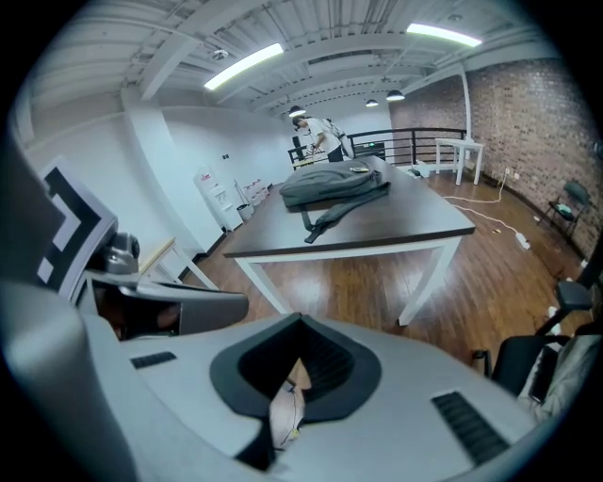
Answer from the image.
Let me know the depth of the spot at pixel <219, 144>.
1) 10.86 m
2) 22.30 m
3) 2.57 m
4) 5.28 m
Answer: 3) 2.57 m
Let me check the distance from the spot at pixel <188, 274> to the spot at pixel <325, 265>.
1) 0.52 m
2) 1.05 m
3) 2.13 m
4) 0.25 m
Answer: 3) 2.13 m
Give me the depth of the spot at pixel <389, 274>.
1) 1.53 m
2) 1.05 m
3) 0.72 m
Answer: 2) 1.05 m
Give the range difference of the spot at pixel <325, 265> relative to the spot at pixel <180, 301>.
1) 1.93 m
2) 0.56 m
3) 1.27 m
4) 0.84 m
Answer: 3) 1.27 m
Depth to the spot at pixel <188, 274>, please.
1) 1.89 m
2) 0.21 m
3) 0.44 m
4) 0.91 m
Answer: 1) 1.89 m
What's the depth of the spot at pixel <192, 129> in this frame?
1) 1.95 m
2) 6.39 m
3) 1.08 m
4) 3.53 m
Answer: 1) 1.95 m
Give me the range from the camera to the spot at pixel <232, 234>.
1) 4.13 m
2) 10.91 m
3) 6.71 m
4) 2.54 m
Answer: 4) 2.54 m
